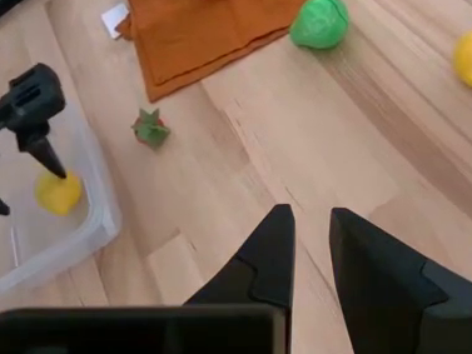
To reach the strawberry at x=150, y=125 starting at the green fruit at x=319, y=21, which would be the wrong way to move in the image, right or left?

right

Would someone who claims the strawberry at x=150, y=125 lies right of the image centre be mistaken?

yes

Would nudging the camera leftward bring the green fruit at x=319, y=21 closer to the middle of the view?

no

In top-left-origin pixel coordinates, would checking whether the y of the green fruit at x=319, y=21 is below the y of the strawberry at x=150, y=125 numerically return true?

yes

